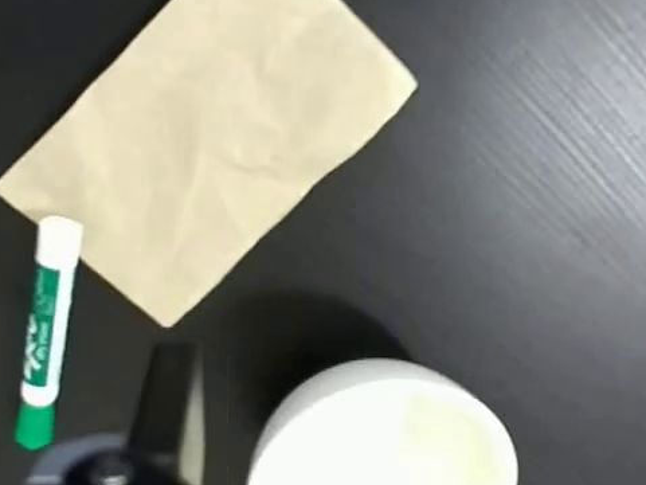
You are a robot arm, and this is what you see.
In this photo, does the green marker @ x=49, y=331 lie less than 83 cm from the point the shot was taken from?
Yes
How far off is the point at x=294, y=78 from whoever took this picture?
44 cm
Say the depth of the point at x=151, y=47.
42 cm
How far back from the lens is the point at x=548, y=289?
52 cm
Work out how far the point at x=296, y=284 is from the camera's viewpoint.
49 cm
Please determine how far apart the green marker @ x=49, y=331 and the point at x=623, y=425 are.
33 cm
